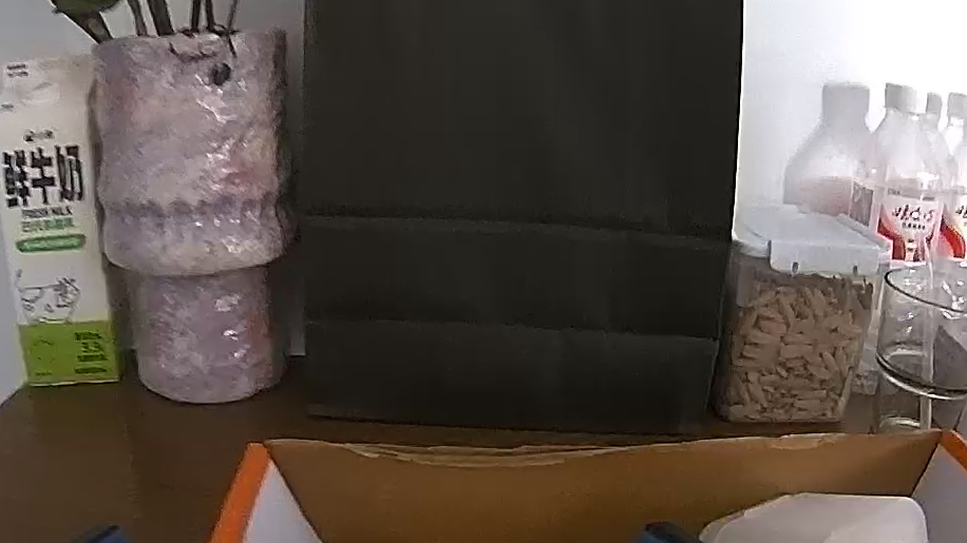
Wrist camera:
A puck slides from the vase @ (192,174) horizontally toward the left border of the image. Will it go over the image's central vertical line?
=> No
Suppose the image is mirrored across its vertical midline. Is the milk carton @ (40,117) then left or right of centre?
=> Right
